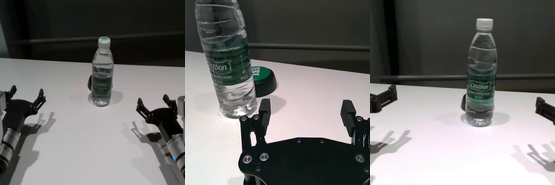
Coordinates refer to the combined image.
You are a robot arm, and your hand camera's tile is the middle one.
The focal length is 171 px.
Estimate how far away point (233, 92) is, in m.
0.253
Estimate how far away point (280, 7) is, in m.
0.796
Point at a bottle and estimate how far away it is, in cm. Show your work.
Pixel: (227, 51)
Endpoints: (204, 50), (247, 42)
Span in pixels = sqrt((247 - 204)^2 + (50 - 42)^2) = 44 px
Physical span ≈ 5.9 cm
Depth = focal length * physical span / span in pixels = 171 * 5.9 / 44 = 22.9 cm
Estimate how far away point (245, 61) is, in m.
0.247
